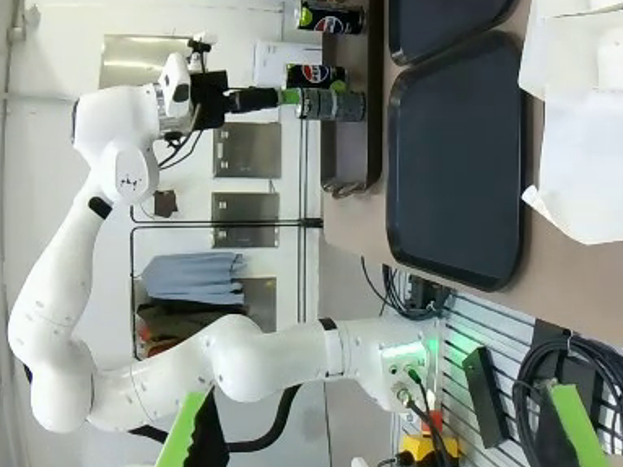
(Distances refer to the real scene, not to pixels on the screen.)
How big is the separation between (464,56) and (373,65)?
28.4 centimetres

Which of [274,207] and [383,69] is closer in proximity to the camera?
[383,69]

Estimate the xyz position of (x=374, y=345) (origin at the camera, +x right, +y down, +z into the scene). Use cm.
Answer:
(11.2, 20.2, 104.0)

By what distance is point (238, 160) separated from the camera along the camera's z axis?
13.877 feet

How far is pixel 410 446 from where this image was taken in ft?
3.205

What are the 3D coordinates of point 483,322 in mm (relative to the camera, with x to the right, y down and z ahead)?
(266, 140, 880)

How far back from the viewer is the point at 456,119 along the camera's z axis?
25.87 inches

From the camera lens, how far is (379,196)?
2.939 feet

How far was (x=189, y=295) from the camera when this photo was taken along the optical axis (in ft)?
13.655

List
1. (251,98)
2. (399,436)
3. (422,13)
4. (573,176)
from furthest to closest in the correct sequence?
(399,436) > (251,98) > (422,13) > (573,176)

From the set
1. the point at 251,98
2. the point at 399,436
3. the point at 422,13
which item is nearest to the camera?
the point at 422,13

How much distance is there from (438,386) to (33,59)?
4.002 metres

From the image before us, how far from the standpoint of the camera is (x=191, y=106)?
0.837 m

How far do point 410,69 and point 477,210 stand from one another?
25.8 cm

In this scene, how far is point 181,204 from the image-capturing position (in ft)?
13.623

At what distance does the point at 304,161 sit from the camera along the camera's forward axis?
4323mm

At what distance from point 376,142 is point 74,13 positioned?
3892 mm

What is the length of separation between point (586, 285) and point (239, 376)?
2.192 feet

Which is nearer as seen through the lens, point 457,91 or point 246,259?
point 457,91

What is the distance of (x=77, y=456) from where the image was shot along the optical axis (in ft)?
13.108

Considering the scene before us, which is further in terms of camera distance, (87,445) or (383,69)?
(87,445)

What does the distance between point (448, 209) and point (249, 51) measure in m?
3.845

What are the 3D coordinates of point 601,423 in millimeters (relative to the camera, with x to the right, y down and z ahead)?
(333, 223, 602)
